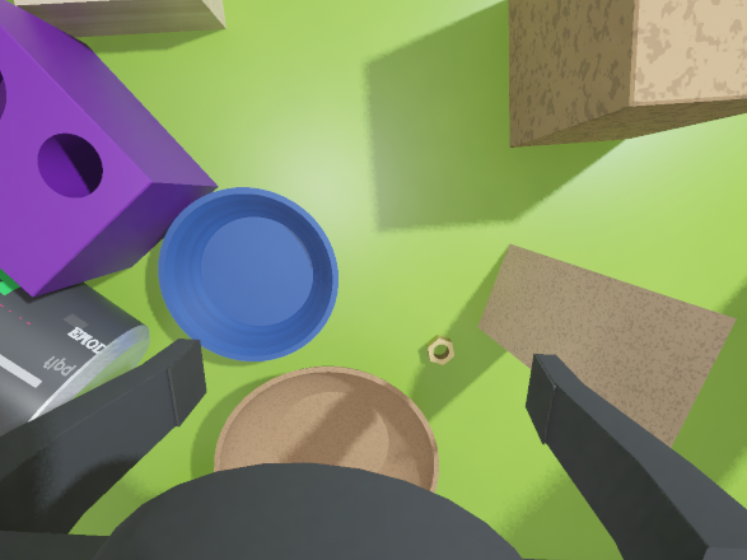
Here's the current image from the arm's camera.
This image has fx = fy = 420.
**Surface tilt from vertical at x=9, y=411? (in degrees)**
76

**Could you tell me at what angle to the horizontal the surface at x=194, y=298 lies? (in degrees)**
52

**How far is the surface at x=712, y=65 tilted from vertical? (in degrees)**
90

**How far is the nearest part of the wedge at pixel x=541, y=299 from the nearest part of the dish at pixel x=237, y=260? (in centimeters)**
8

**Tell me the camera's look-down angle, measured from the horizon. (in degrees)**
79

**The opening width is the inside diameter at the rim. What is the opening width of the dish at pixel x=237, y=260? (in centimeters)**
8

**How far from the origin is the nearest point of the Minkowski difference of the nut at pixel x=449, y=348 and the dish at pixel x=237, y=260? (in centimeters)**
5

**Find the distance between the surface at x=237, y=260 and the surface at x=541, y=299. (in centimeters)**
14

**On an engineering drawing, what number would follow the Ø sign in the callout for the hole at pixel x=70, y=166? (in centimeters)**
2

